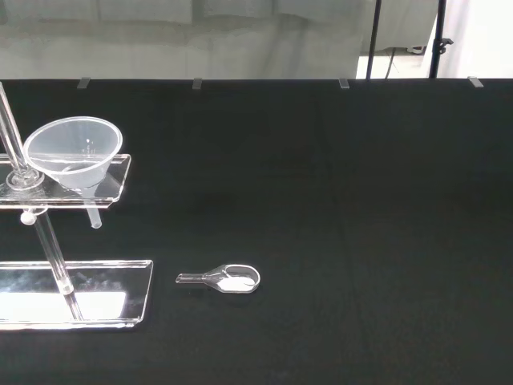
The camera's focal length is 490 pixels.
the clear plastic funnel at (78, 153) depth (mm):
517
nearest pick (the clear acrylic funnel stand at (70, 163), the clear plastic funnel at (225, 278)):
clear acrylic funnel stand
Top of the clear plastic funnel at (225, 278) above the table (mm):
17
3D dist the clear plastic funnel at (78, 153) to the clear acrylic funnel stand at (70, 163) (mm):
13
